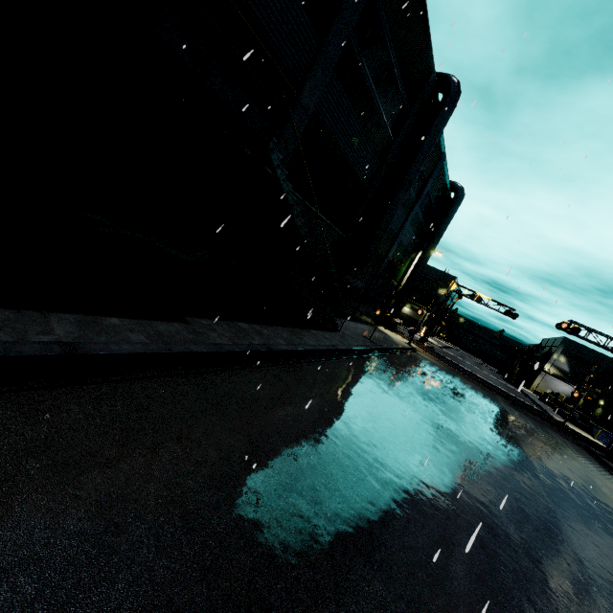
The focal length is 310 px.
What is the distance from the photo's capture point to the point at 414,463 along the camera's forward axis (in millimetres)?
7227

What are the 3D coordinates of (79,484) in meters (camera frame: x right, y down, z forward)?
(-2.28, 1.78, 3.07)

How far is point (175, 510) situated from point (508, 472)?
10838 millimetres

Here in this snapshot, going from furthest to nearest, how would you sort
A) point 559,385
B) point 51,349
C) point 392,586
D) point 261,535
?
1. point 559,385
2. point 51,349
3. point 392,586
4. point 261,535

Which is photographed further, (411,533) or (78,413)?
(411,533)

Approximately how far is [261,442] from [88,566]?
283cm

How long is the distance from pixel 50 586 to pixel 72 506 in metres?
0.67

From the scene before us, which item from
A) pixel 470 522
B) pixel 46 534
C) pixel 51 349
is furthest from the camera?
pixel 470 522

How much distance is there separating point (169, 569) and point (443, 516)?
5.09 m

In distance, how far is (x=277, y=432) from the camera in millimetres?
5621

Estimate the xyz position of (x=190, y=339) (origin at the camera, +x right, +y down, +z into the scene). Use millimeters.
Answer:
(-2590, 735, 6820)

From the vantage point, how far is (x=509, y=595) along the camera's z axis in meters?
4.63

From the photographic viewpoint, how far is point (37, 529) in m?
2.57

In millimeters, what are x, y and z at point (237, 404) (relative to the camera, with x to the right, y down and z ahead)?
(-1319, 1864, 5820)

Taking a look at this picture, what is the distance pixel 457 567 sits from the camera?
183 inches

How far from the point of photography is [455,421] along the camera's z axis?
1267 cm

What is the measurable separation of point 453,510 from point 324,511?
3.39 metres

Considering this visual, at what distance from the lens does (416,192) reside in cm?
2391

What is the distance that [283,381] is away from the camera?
25.9 feet

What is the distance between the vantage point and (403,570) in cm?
408

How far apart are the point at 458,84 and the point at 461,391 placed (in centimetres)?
1903

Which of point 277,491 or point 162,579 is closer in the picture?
point 162,579

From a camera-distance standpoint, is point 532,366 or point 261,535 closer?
point 261,535
